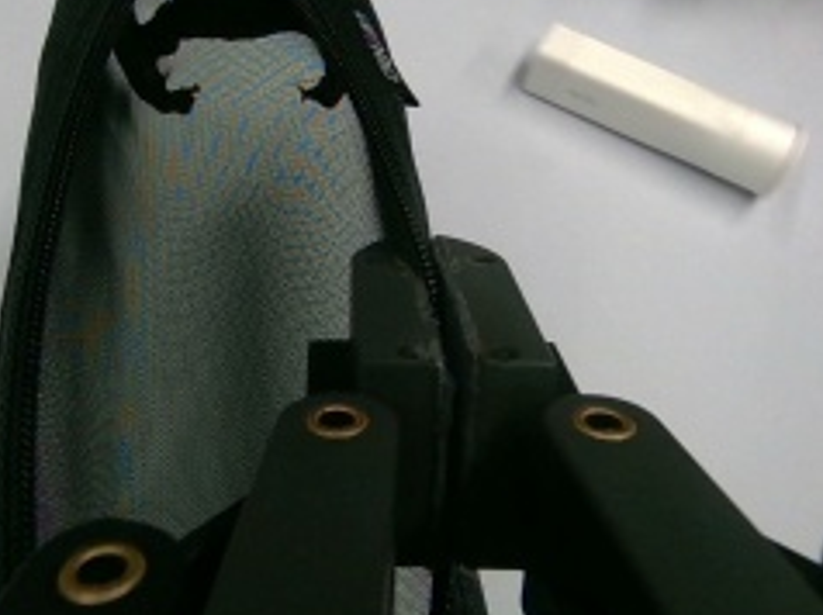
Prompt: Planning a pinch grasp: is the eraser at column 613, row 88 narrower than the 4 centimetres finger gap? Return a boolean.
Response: True

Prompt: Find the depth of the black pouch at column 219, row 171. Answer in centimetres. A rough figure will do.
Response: It's about 14 centimetres away.

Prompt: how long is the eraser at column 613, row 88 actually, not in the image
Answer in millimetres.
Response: It's about 89 millimetres long.

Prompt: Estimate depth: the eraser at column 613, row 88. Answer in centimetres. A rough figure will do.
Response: About 25 centimetres.

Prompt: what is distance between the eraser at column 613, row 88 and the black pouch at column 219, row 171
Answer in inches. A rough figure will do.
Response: About 6 inches, straight-line.

